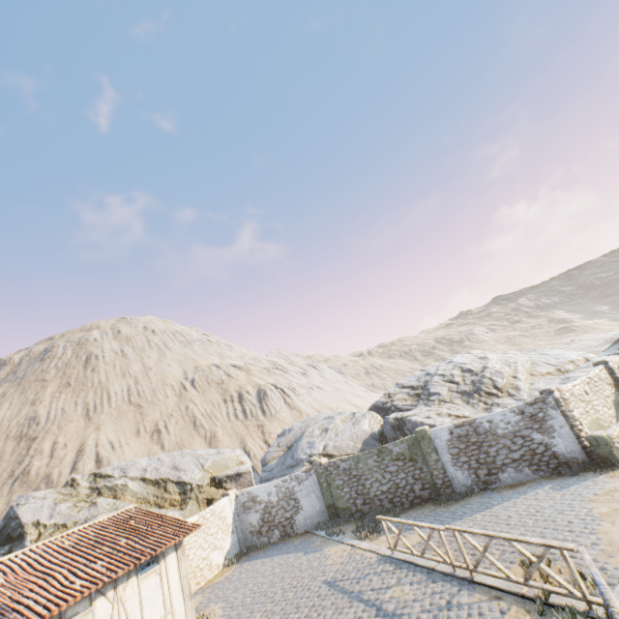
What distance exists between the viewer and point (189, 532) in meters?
11.6

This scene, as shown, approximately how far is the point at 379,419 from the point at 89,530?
56.2 ft

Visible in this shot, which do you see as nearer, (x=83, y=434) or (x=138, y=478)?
(x=138, y=478)

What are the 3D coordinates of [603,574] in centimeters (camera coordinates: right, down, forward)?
(669, 603, 705)

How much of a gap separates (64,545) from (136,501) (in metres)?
9.42

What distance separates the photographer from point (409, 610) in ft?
26.7

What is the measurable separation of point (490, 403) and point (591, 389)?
5707 millimetres

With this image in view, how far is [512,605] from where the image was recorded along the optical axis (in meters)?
7.09

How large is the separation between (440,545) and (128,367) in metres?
63.0

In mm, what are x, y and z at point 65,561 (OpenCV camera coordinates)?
(-7841, 8090, 9938)

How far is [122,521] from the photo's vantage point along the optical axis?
492 inches

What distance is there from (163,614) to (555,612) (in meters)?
11.6

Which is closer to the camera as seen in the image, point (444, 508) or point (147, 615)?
point (147, 615)

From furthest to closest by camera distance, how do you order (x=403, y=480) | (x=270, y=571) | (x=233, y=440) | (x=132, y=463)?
(x=233, y=440) > (x=132, y=463) > (x=403, y=480) > (x=270, y=571)

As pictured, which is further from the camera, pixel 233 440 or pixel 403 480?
pixel 233 440

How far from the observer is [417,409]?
2048 centimetres

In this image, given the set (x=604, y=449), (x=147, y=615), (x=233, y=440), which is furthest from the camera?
(x=233, y=440)

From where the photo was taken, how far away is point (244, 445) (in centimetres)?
3972

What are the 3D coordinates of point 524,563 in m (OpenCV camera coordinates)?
(5.64, 6.66, 8.12)

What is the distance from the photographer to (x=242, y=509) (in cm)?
1848

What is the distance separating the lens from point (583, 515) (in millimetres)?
9477

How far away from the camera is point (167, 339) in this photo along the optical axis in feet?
248

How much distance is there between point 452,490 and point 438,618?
26.2 ft
